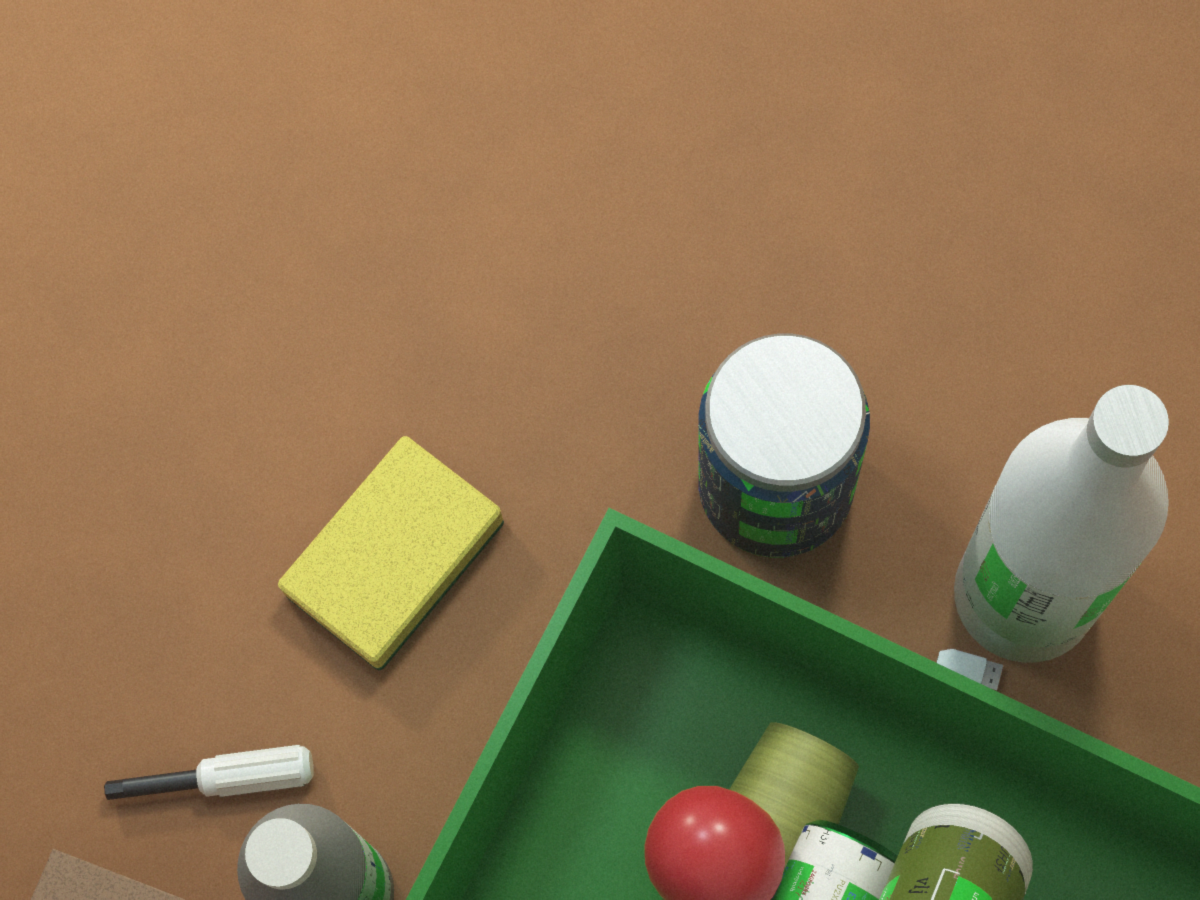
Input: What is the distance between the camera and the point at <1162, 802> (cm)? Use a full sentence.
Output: The point at <1162, 802> sits 107 cm from the camera.
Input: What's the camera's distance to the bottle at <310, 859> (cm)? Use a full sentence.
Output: The bottle at <310, 859> sits 99 cm from the camera.
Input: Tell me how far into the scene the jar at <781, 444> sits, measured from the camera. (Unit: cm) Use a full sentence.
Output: The z-distance from the camera to the jar at <781, 444> is 108 cm.
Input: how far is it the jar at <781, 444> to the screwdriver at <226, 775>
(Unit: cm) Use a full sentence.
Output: The jar at <781, 444> and the screwdriver at <226, 775> are 34 cm apart.
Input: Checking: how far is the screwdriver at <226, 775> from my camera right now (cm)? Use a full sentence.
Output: The camera is separated from the screwdriver at <226, 775> by 116 cm.
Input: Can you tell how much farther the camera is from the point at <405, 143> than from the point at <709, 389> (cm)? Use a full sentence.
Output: Measured from the camera, the point at <405, 143> sits behind the point at <709, 389> by 19 cm.
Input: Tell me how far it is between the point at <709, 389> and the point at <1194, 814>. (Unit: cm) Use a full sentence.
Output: The Euclidean distance from the point at <709, 389> to the point at <1194, 814> measures 31 cm.
